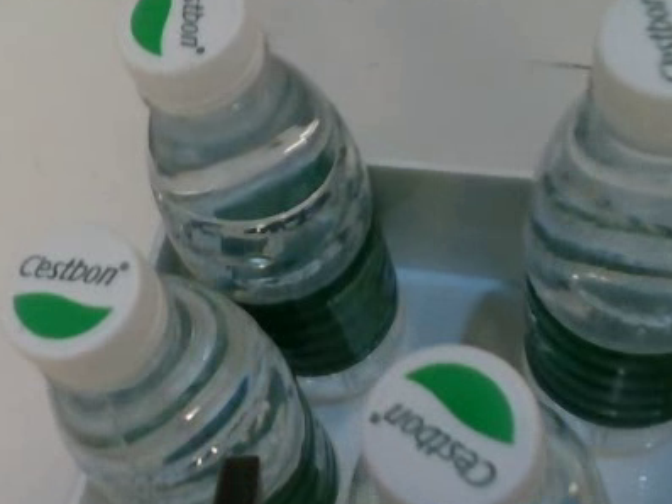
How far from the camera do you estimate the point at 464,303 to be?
0.393 meters

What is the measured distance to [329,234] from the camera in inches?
11.04

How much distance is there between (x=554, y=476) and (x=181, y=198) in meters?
0.120

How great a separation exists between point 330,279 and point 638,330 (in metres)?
0.086

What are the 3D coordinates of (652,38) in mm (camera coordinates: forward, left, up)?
(204, -61, 41)

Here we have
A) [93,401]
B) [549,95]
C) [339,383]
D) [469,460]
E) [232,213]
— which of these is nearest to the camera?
[469,460]

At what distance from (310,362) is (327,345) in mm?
13

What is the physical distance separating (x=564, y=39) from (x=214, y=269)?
0.227 m

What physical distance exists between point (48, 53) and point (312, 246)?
10.85 inches

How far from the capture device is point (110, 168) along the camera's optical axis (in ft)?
1.514

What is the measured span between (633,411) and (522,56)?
0.620 feet

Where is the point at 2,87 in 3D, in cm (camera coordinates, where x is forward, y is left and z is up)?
(49.6, 16.1, 8.0)

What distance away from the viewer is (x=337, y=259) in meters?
0.291

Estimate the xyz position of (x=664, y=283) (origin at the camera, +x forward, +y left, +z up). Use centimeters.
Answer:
(24.3, -7.6, -0.7)

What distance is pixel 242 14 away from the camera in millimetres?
227

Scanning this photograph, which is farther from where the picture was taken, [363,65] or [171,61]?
[363,65]

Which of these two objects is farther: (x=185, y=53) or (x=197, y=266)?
(x=197, y=266)

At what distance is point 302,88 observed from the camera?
263mm

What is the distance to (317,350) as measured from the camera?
13.06 inches

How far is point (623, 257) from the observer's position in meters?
0.240

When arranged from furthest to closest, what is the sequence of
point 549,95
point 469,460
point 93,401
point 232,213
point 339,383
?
point 549,95, point 339,383, point 232,213, point 93,401, point 469,460

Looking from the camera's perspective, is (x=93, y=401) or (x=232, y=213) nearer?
(x=93, y=401)

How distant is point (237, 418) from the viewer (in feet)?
0.797
